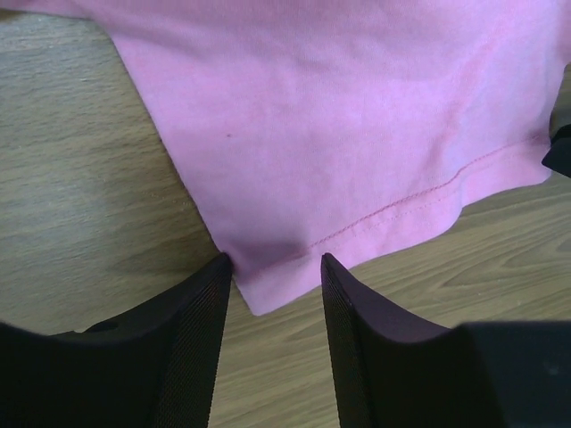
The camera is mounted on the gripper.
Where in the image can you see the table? column 72, row 178
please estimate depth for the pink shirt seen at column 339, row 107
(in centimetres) Around 14 centimetres.
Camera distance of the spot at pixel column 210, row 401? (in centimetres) About 12 centimetres from the camera.
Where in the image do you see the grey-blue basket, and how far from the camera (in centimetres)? I don't see the grey-blue basket anywhere in the frame.
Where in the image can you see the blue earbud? I can't answer that: there isn't a blue earbud in the photo.
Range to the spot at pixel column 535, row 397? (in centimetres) That's 3 centimetres.
